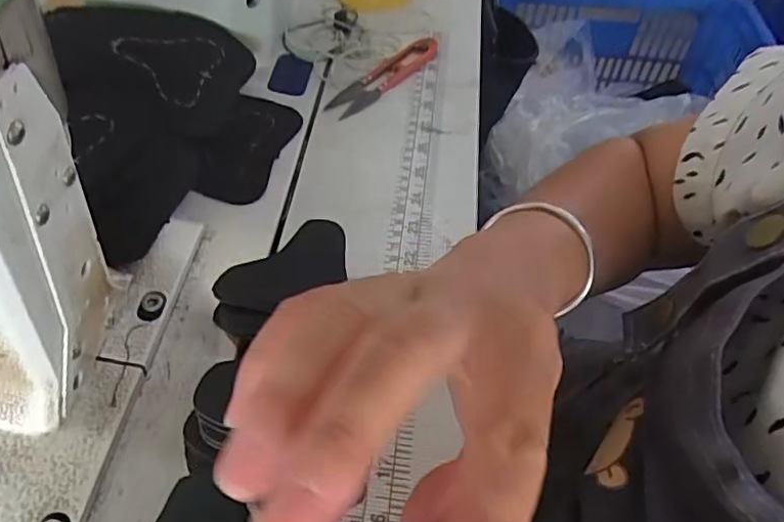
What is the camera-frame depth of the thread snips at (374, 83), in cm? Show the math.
Opposite edges: (328, 111), (434, 37)
Real size across the line of sight ≈ 10.0 cm
Apparent size = sqrt((434 - 328)^2 + (111 - 37)^2) = 129 px
Focal length ≈ 600 px
Depth = focal length * real size / apparent size = 600 * 10.0 / 129 = 46.5 cm
